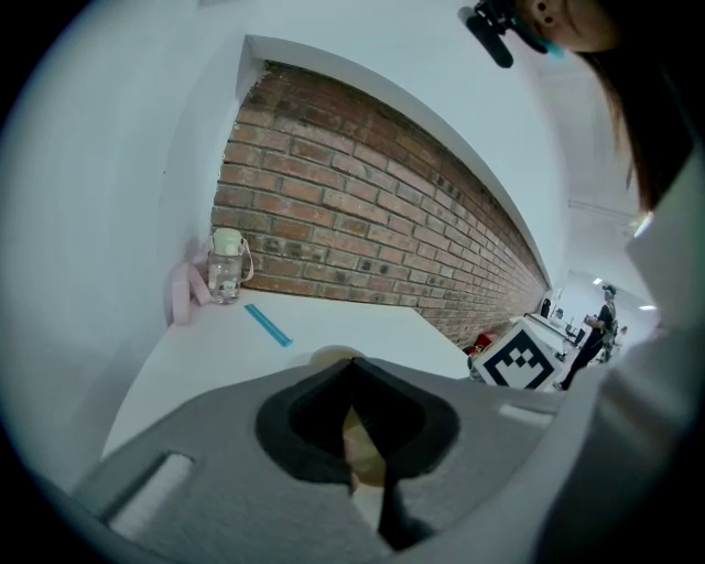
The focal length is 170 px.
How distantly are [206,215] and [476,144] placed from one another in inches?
34.81

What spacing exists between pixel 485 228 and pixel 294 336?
1082 millimetres

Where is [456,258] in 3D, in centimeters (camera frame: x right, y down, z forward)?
(53.6, -11.5, 77.2)

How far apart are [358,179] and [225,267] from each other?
45.2 centimetres

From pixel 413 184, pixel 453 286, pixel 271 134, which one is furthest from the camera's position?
pixel 453 286

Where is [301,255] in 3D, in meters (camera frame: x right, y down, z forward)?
(-0.159, -0.080, 0.502)

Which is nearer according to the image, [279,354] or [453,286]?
[279,354]

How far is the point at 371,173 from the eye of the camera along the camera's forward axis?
1.583 ft

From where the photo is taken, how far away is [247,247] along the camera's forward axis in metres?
0.376

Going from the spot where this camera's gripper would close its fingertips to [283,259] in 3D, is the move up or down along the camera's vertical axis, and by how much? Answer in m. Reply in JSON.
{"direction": "up", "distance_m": 0.119}

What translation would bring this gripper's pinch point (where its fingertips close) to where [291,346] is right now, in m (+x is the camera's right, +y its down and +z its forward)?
(-0.138, 0.087, 0.219)

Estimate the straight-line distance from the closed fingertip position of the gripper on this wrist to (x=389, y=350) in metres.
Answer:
0.345

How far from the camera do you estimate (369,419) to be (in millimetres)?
84

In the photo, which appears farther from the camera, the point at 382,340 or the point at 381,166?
the point at 381,166

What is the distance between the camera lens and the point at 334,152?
1.382ft

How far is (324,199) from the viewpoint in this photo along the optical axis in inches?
18.34

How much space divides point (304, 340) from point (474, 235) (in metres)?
0.947

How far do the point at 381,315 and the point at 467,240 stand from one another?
0.620 metres

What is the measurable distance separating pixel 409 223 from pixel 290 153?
465mm

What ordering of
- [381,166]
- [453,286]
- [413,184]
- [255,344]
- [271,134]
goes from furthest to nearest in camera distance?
[453,286]
[413,184]
[381,166]
[271,134]
[255,344]

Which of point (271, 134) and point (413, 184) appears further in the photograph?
point (413, 184)

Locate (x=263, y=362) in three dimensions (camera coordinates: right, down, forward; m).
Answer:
(-0.162, 0.151, 0.266)

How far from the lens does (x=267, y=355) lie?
28.6cm

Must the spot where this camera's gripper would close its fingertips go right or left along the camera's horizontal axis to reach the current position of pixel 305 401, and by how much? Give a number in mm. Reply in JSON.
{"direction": "left", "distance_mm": 28}

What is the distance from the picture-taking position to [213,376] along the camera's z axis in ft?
0.652

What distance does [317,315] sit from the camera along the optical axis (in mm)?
477

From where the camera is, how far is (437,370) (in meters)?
0.378
